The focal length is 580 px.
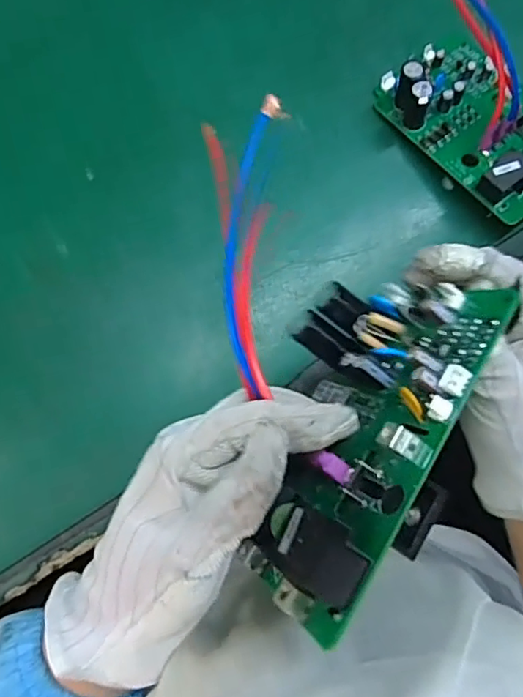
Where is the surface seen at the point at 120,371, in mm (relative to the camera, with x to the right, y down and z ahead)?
(-107, 16, 432)

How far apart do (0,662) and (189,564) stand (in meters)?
0.116

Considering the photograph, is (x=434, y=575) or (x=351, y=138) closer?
(x=434, y=575)

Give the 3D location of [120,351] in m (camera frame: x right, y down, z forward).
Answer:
(-0.107, 0.001, 0.432)

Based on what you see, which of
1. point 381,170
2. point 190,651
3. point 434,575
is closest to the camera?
point 190,651

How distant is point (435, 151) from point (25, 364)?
349mm

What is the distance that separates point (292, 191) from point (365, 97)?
0.102 metres

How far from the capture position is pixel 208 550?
8.51 inches

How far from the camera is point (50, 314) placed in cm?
42.1

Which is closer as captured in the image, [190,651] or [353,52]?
[190,651]

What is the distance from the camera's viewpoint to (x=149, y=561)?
22.4cm

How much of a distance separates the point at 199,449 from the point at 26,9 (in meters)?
0.439

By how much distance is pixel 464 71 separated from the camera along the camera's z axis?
45.9 centimetres

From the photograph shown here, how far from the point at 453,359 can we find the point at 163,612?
0.151 m

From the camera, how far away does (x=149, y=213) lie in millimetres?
442

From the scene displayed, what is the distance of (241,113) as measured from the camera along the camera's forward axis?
1.508ft

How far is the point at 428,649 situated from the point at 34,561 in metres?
0.272

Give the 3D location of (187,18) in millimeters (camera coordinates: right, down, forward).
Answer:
(-64, -284, 472)

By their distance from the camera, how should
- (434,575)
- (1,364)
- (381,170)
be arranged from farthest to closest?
(381,170)
(1,364)
(434,575)

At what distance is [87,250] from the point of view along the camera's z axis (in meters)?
0.430

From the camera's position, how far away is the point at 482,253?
27.9cm

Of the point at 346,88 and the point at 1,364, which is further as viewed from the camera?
the point at 346,88

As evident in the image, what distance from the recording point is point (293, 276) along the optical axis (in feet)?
1.444
